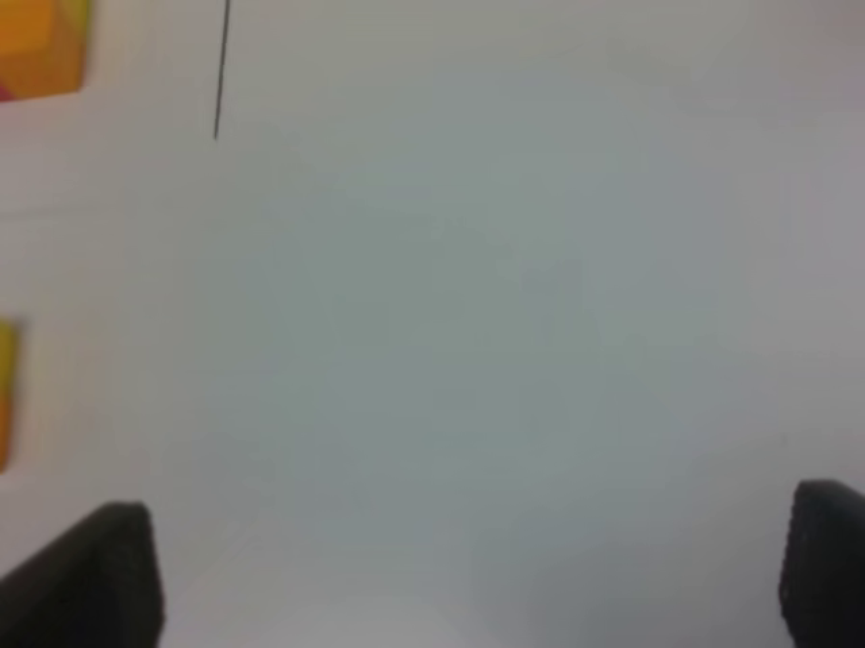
(1) Distance, please: fingertips to the orange cube at x=43, y=33. [cm] Answer in JSON.
Solution: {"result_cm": 44.3}
